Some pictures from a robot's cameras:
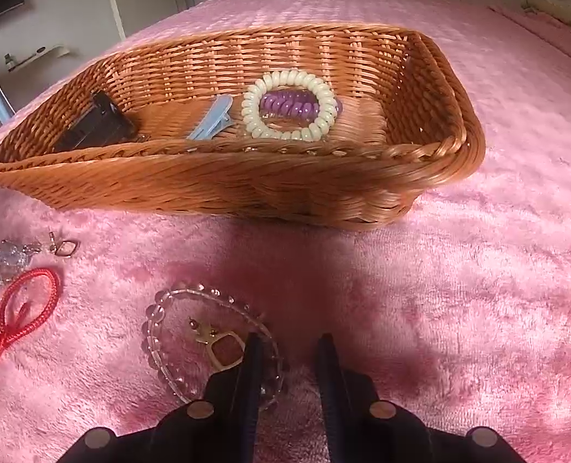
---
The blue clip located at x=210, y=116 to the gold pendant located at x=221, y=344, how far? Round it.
14 cm
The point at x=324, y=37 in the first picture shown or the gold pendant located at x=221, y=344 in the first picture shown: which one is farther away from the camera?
the point at x=324, y=37 in the first picture shown
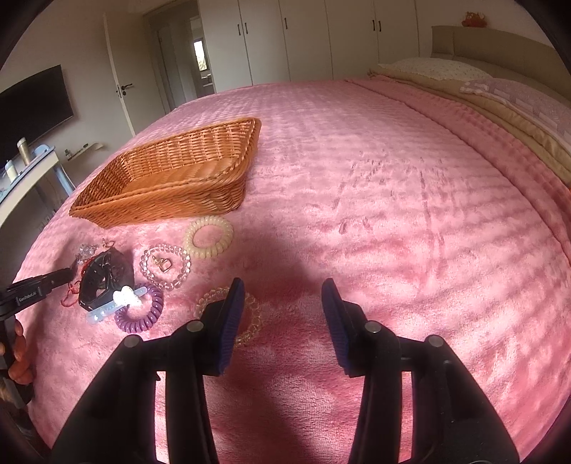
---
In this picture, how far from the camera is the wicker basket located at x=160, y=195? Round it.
19 cm
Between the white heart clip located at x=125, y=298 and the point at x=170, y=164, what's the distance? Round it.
27 cm
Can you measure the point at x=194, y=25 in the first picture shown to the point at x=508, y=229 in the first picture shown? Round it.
73 cm
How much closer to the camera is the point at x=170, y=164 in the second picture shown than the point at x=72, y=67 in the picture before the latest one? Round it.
120 cm
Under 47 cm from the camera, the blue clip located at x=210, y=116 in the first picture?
yes
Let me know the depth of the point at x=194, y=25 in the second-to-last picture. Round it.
62 cm
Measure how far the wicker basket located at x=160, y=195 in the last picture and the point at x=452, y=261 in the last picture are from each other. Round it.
28 cm
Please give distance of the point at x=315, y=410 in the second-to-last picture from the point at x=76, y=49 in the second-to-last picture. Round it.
225 cm
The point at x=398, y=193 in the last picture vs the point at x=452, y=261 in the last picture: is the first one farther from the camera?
yes
